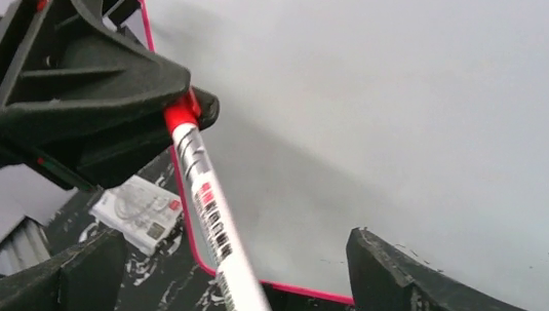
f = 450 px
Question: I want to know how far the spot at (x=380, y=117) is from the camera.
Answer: 288 millimeters

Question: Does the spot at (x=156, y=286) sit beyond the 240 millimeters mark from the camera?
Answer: yes

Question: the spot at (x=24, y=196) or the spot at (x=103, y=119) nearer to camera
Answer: the spot at (x=103, y=119)

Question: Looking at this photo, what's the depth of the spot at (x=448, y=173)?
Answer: 274 millimeters

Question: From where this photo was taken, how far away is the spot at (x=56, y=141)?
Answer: 195 millimeters

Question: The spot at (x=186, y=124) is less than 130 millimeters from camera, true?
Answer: no

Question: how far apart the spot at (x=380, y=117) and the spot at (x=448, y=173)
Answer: 54 millimeters

